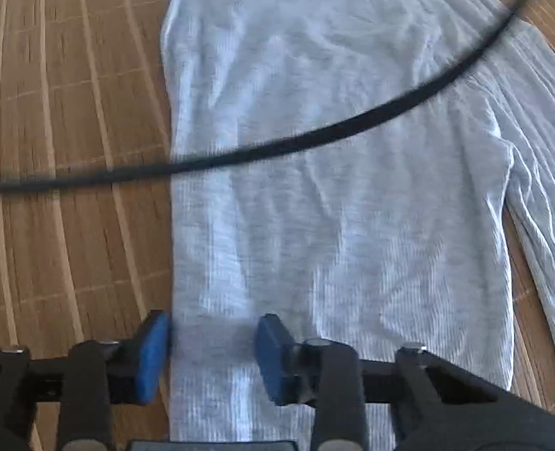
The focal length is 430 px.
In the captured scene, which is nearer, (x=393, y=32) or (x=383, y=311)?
(x=383, y=311)

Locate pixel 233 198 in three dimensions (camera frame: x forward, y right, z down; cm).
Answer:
(17.8, -1.8, -1.1)

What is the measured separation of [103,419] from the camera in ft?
0.21

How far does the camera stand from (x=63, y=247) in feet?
0.55

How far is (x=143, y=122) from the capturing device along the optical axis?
0.20 metres

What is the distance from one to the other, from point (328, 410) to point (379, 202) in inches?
5.20

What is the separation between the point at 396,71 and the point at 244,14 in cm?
9.5

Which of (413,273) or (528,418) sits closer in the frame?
(528,418)

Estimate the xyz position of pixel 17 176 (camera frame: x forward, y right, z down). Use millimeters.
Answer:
(176, -122, -25)

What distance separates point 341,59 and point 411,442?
21.2 cm

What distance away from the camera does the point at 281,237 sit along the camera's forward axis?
17.4 centimetres

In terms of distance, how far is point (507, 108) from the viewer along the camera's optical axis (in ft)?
0.82

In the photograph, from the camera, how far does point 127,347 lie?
0.10 meters

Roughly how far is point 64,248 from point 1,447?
0.425 ft

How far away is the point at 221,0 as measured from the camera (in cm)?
23.6

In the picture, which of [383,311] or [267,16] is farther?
[267,16]

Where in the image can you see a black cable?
(272, 148)

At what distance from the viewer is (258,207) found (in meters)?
0.18
